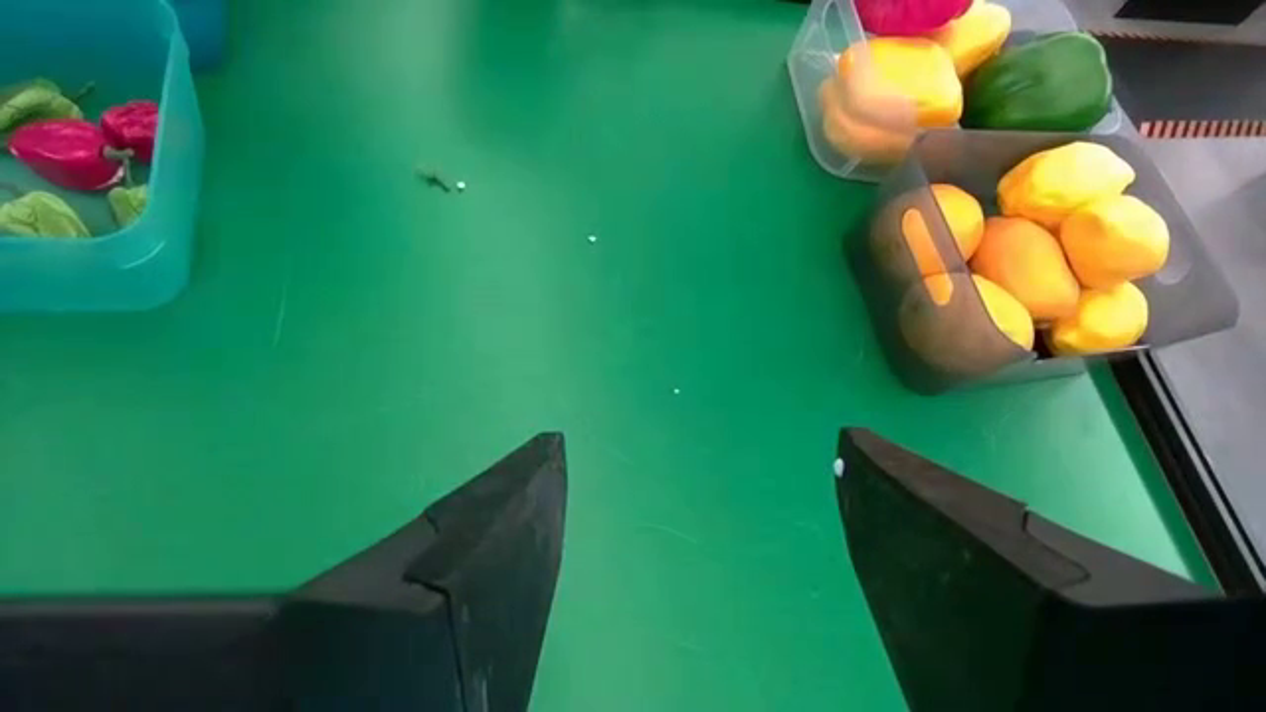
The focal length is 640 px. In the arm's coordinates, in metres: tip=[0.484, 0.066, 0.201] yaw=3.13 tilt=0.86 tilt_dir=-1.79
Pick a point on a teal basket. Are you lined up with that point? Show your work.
Teal basket: at (76, 42)
Going straight down, the gripper lands at: (548, 601)
Gap right in the image ≈ -0.235 m
Gap up in the image ≈ 0.217 m
Image right, in the arm's axes = (cos(yaw), sin(yaw)) = (cos(3.13), sin(3.13)) = (-1.000, 0.012)
Image up, in the arm's axes = (-sin(yaw), cos(yaw)) = (-0.012, -1.000)
Move = gap right × image right + gap up × image up = -0.235 × (-1.000, 0.012) + 0.217 × (-0.012, -1.000) = (0.232, -0.220) m
Goal = tip + move = (0.484, 0.066) + (0.232, -0.220) = (0.716, -0.154) m
Length of the move = √(0.232² + (-0.220)²) = 0.320 m
Lined up (within 0.02 m)? 0.320 ≥ 0.02, so no
